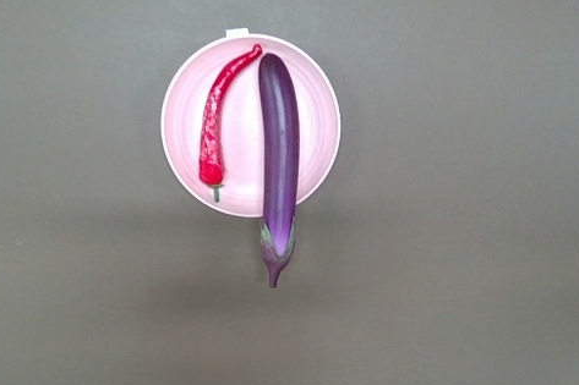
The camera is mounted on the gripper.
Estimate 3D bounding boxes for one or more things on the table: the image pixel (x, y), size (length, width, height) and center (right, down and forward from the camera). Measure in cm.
pink plate: [241, 193], [19.5, 19.2, 1.5], [-4.4, -7.4, 54.1] cm

